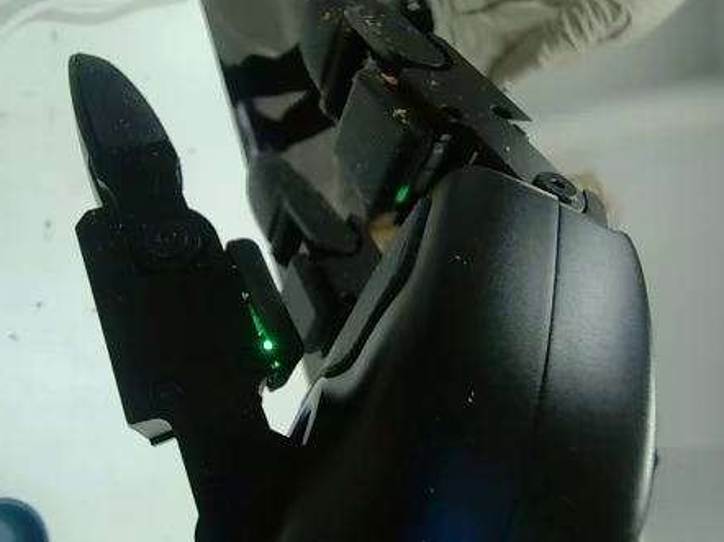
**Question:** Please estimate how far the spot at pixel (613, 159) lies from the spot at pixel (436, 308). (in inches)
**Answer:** 144.0 inches.

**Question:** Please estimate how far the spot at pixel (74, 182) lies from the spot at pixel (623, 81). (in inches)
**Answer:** 144.1 inches.

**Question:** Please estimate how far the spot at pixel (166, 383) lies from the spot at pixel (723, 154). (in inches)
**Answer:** 150.7 inches.

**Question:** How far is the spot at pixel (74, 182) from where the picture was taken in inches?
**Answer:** 11.0 inches.

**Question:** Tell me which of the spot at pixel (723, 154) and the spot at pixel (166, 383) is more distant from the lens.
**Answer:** The spot at pixel (723, 154).

